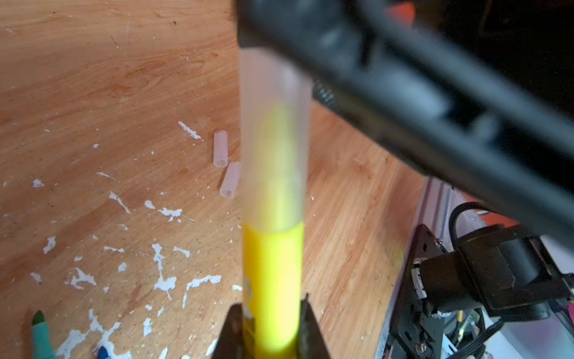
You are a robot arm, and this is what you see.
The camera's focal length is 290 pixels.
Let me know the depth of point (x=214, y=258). Somewhere near 26.2 centimeters.
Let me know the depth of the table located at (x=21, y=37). Somewhere near 23.3 centimeters.
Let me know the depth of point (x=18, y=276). Somewhere near 17.5 centimeters.
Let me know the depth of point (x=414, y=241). Somewhere near 46.6 centimeters.
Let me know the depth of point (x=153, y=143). Somewhere near 27.0 centimeters.
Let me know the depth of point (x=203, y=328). Somewhere near 23.2 centimeters.
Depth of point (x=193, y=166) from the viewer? Somewhere near 28.7 centimeters.
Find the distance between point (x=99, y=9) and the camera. That's 29.7 centimeters.
